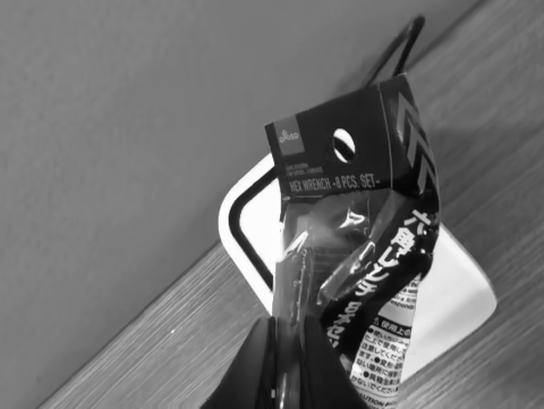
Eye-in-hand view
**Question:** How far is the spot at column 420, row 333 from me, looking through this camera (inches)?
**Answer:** The range from the camera to the spot at column 420, row 333 is 6.4 inches.

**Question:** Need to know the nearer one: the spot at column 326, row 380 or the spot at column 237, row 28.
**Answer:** Comparing the spot at column 326, row 380 with the spot at column 237, row 28, the nearer to the camera is the spot at column 326, row 380.

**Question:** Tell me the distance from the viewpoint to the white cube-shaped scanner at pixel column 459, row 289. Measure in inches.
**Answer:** The white cube-shaped scanner at pixel column 459, row 289 appears at a camera distance of 6.1 inches.

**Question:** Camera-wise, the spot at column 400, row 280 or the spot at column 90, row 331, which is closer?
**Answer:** In this photo, of the spot at column 400, row 280 and the spot at column 90, row 331, the one closer to the camera is the spot at column 400, row 280.

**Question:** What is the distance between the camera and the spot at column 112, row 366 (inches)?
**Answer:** The range from the camera to the spot at column 112, row 366 is 12.5 inches.

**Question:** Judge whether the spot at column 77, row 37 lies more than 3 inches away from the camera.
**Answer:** Yes

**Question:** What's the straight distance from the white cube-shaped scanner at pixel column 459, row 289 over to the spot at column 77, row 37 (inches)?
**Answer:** The spot at column 77, row 37 lies at a distance from the white cube-shaped scanner at pixel column 459, row 289 of about 8.0 inches.

